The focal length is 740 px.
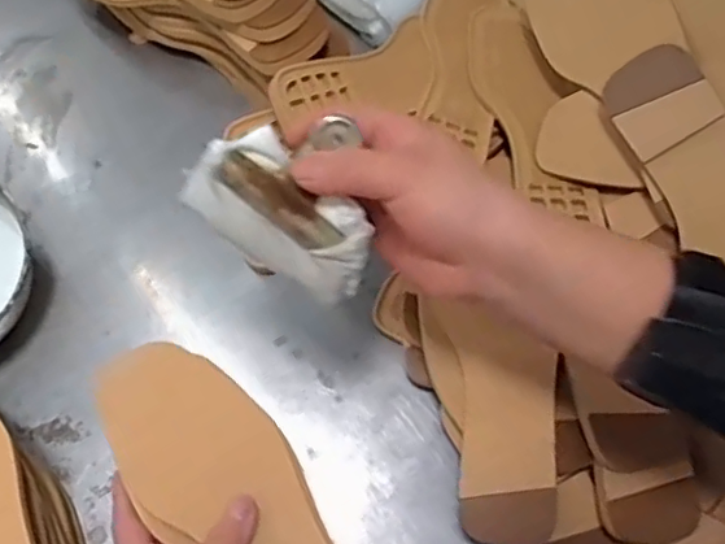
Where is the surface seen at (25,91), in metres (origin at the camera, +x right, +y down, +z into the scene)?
(-0.284, -0.151, 0.620)

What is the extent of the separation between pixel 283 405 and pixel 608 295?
0.904ft

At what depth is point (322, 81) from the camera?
1.801 ft

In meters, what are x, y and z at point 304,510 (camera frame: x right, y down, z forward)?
(-0.034, 0.141, 0.430)

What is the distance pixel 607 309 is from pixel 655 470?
181 millimetres

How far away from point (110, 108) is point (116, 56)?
0.168ft

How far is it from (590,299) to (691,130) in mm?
198

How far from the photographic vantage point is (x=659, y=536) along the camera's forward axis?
461mm

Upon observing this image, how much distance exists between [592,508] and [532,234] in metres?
0.235

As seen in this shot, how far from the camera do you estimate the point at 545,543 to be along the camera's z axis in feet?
1.598

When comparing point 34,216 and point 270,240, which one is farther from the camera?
point 34,216

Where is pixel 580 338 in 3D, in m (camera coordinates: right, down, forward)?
(0.105, 0.032, 0.354)

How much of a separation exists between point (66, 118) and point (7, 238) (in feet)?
0.377

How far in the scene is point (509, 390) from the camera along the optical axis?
19.04 inches

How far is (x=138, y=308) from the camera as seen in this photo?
559mm

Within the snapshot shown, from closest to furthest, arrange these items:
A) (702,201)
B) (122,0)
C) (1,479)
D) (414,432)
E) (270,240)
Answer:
1. (270,240)
2. (1,479)
3. (702,201)
4. (414,432)
5. (122,0)

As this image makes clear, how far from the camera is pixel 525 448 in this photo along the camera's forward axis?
476 mm

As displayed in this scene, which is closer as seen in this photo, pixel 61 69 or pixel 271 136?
pixel 271 136

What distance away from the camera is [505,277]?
352 mm

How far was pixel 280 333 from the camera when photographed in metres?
0.561

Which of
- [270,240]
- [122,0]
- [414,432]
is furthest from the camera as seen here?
[122,0]

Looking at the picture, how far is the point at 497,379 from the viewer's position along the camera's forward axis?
0.486 meters

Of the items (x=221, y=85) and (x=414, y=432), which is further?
(x=221, y=85)
